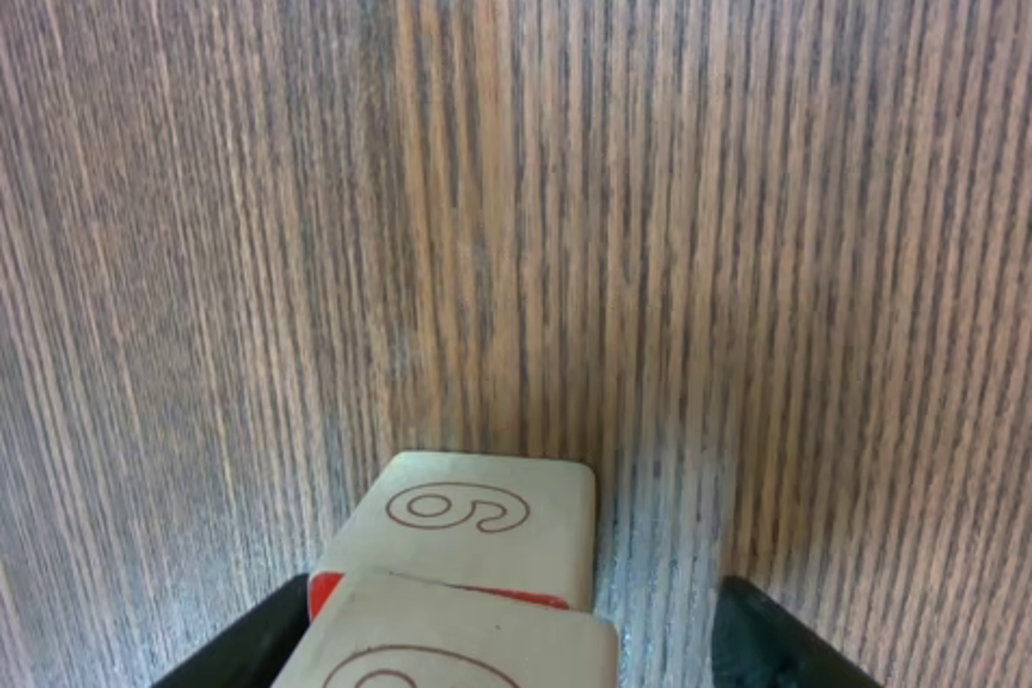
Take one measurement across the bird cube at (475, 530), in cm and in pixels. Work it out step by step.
Actual span ~ 3.0 cm
Endpoints: (338, 534), (592, 528)
Span in the image = sqrt((592 - 338)**2 + (534 - 528)**2) = 254 px
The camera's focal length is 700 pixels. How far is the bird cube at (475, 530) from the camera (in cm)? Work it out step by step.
Distance = focal length * actual span / span in the image = 700 * 3.0 / 254 = 8.3 cm
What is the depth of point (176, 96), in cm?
9.2
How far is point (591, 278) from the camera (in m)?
0.091
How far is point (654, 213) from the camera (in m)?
0.087
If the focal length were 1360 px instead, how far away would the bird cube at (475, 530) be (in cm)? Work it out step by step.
Distance = focal length * actual span / span in the image = 1360 * 3.0 / 254 = 16.1 cm
